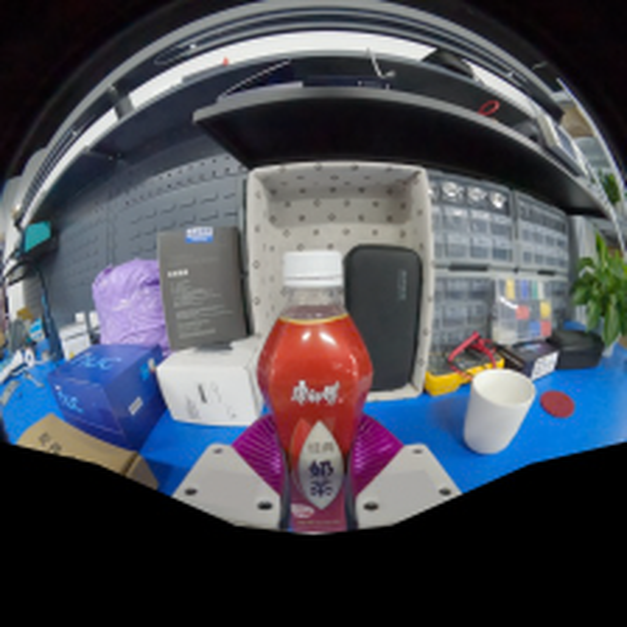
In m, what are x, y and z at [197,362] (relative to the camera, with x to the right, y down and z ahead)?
(-0.165, 0.071, 0.310)

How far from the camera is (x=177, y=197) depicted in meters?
0.538

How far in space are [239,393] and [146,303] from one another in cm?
24.0

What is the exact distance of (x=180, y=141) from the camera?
1.596 feet

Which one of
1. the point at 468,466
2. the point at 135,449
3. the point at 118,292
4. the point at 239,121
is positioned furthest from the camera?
the point at 118,292

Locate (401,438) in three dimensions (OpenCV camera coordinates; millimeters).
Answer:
(110, 160, 267)

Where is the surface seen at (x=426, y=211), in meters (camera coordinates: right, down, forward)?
(0.151, -0.137, 0.287)

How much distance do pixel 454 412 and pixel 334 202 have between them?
0.375m

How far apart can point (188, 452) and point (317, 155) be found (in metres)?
0.580

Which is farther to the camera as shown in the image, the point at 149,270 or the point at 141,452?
the point at 149,270

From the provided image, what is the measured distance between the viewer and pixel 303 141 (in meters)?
0.369

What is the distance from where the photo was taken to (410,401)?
34.4cm

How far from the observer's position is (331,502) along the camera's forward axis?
0.117 m

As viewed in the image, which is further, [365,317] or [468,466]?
[365,317]

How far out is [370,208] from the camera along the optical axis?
0.366m

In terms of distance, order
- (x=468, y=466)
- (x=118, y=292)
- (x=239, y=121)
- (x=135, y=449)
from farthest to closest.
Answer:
(x=118, y=292) > (x=239, y=121) > (x=135, y=449) > (x=468, y=466)

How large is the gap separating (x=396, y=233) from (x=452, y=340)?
240 millimetres

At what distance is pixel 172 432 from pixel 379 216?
465 millimetres

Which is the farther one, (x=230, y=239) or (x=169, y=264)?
(x=230, y=239)

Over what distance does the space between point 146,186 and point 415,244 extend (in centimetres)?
73.9

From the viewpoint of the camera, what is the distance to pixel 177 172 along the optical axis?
51.8 centimetres

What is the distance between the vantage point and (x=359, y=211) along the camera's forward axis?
0.367m

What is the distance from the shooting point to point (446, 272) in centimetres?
39.9
